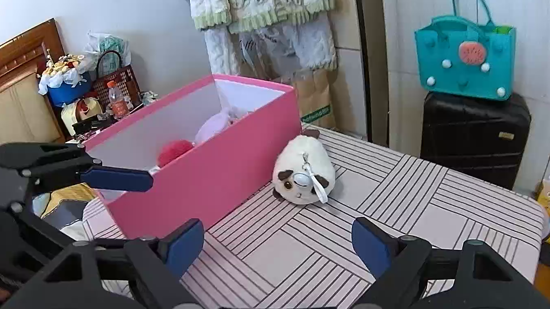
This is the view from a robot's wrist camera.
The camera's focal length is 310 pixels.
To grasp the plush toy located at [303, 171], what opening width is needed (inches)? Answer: 2.7
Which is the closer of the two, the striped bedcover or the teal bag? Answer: striped bedcover
